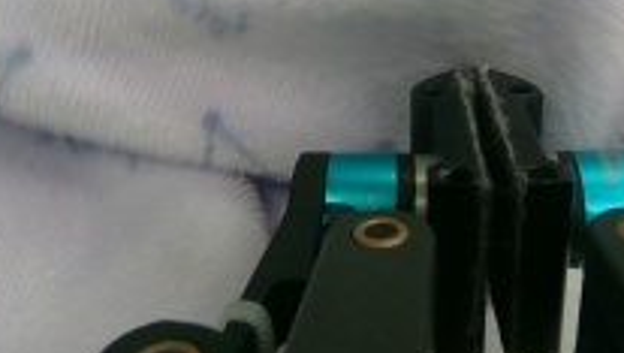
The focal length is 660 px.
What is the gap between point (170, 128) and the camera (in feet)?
0.354

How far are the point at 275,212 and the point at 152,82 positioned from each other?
30mm

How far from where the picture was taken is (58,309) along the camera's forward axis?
99mm

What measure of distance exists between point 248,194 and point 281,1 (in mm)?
33

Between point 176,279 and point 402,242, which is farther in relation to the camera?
point 176,279

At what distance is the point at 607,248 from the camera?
6.6 cm

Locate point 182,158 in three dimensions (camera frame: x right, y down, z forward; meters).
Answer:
(-0.020, -0.003, 0.106)

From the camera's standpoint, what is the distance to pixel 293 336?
0.195ft

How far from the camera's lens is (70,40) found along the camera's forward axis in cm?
11.2

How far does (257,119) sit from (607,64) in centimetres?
5.7

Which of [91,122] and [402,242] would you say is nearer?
[402,242]

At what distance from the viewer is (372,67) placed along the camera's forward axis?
0.365 ft

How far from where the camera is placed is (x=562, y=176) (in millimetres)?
74

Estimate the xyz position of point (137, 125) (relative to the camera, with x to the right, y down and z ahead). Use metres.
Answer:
(-0.027, -0.008, 0.108)

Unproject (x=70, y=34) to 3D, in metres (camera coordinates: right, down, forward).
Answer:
(-0.039, -0.024, 0.112)

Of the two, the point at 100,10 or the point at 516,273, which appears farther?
the point at 100,10

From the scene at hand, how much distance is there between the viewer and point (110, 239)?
103 millimetres

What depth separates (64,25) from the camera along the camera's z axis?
11.2cm

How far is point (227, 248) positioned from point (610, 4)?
70mm
